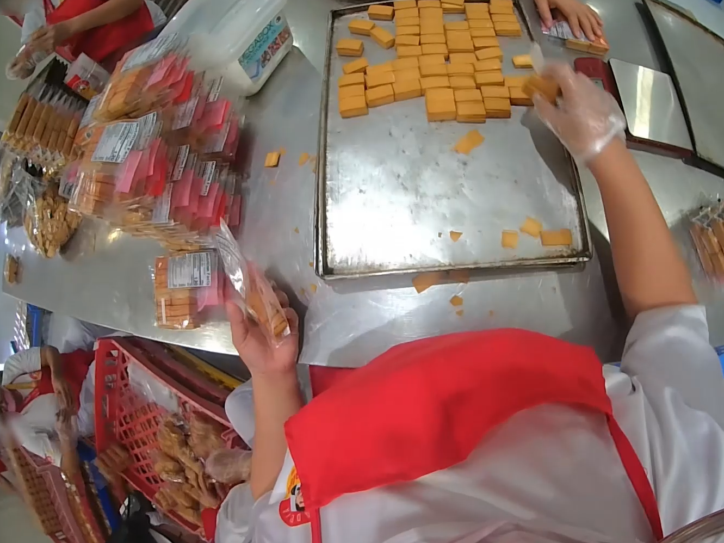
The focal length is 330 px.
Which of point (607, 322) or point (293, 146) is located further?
point (293, 146)

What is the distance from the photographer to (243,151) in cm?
46.7

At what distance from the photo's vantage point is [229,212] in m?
0.425

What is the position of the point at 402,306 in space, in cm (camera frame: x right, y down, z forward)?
(4.8, 4.2, 39.4)

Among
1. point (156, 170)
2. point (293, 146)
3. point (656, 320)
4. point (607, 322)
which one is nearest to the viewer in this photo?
point (656, 320)

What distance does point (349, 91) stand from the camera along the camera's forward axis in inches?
15.72

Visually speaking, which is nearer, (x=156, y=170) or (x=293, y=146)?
(x=156, y=170)

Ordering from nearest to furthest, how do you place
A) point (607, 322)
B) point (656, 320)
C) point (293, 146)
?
point (656, 320) < point (607, 322) < point (293, 146)

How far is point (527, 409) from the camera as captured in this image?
19.0cm

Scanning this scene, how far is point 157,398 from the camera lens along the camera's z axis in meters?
1.038

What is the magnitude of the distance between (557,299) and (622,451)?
0.810 feet

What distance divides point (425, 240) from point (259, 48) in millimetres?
378

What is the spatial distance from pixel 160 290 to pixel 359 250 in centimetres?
30.6

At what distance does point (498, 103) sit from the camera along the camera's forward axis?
363mm

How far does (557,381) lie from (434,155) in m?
0.294

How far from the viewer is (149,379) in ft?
3.434

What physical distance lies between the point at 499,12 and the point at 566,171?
290mm

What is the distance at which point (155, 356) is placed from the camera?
115.7 centimetres

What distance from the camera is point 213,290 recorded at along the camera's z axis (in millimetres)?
427

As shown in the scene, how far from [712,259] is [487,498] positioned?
46.1cm

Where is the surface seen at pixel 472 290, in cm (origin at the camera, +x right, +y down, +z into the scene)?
(13.0, 2.3, 37.9)

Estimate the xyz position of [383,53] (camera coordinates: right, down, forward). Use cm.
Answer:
(2.1, -32.1, 41.7)
